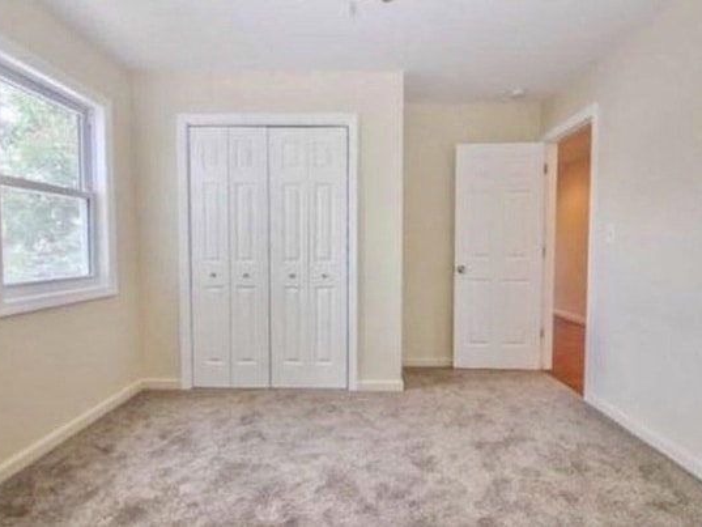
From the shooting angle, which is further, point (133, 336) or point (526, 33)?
point (133, 336)

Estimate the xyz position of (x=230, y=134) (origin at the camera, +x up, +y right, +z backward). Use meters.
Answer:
(0.99, -0.92, -3.66)

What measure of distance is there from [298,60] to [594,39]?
197 cm

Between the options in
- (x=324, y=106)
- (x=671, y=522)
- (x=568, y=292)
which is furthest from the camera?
(x=568, y=292)

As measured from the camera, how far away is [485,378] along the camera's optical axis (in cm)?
401

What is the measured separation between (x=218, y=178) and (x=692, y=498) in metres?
3.45

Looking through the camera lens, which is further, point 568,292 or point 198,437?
point 568,292

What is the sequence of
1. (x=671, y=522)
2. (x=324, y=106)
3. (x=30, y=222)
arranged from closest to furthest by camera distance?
(x=671, y=522) → (x=30, y=222) → (x=324, y=106)

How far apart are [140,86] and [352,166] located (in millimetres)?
1743

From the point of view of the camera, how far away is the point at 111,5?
2663mm

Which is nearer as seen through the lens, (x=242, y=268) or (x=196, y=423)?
(x=196, y=423)

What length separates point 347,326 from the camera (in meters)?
3.71

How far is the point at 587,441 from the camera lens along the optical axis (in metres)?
2.74

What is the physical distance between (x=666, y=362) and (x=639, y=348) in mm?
245

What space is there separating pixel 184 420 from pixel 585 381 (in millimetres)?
2825

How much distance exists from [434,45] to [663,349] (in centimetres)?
230

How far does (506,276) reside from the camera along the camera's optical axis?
429 cm

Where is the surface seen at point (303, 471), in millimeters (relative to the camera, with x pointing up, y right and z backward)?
(-1046, -236, -2397)

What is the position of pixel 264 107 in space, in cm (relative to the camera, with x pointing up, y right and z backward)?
(119, -66, -365)

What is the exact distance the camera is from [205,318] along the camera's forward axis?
3.76 metres

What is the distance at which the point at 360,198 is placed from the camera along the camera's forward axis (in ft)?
12.0

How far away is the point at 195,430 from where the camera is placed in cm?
293

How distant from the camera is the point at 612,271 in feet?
10.3
